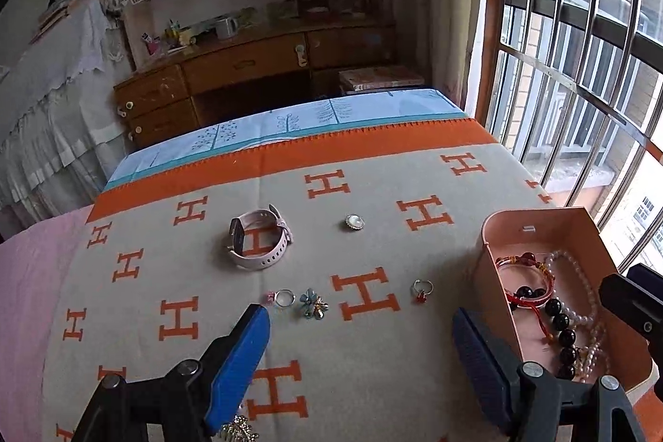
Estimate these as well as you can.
Q1. Find the depth of the pink watch @ (259,217).
1) 6 inches 2) 12 inches
A1. 2

Q2. Would the pink watch @ (259,217) go between two walls 6 inches apart?
1) Yes 2) No
A2. 1

